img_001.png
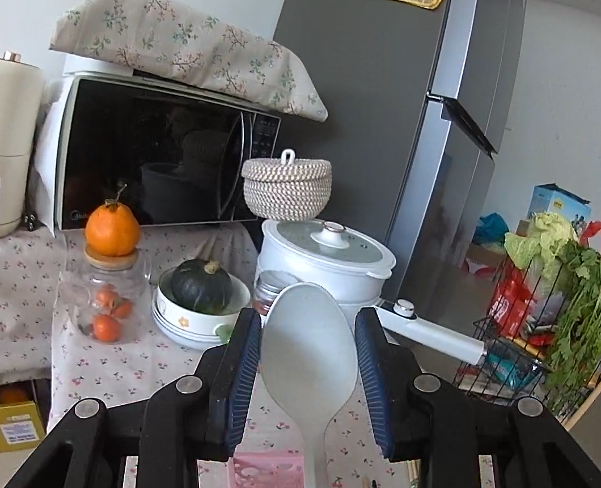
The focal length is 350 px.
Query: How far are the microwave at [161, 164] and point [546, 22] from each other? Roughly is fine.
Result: 3.89 meters
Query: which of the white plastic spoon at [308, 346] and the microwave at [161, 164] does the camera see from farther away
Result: the microwave
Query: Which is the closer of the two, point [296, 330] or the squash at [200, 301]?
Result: point [296, 330]
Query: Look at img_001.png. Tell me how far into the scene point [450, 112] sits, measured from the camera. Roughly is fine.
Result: 0.71 meters
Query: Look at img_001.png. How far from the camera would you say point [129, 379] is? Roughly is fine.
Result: 0.41 meters
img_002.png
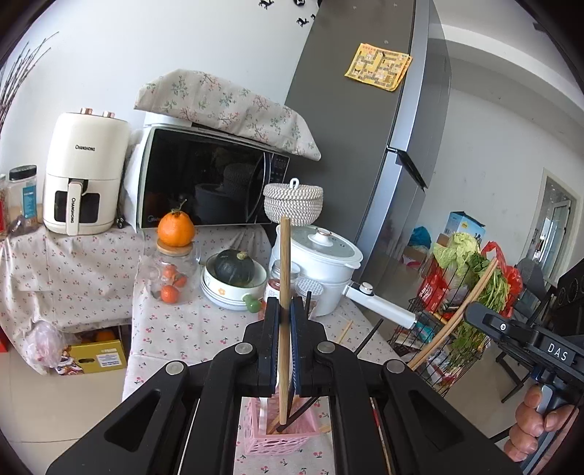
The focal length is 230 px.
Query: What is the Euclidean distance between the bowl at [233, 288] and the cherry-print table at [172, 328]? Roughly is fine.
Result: 0.16 meters
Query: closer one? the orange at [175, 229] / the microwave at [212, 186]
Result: the orange
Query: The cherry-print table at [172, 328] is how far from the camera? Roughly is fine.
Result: 0.39 meters
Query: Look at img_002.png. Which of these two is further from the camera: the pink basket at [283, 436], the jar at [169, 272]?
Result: the jar
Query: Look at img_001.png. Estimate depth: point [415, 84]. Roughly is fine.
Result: 0.73 meters
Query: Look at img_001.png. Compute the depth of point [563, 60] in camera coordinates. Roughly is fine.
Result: 2.33 meters
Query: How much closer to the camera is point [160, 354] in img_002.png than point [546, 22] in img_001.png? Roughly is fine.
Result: 2.01 meters
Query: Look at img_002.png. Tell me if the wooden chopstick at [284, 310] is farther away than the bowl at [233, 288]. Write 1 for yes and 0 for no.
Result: 0
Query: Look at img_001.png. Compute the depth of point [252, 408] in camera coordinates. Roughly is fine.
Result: 0.43 meters
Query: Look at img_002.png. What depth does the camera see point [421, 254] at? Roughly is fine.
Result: 2.46 meters
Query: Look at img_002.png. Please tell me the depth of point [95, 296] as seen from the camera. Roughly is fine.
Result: 0.43 meters
